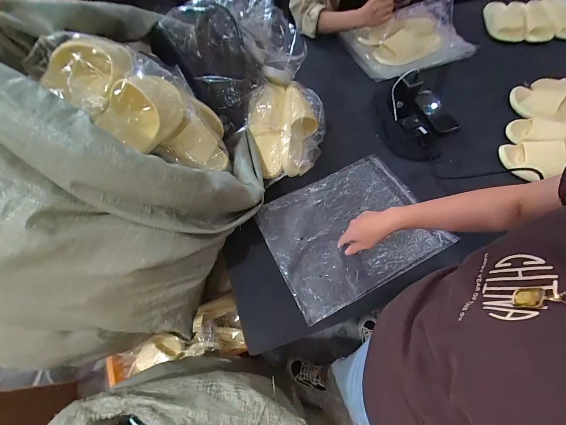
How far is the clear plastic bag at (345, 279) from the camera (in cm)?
65.7
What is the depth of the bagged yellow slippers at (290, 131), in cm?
68.5
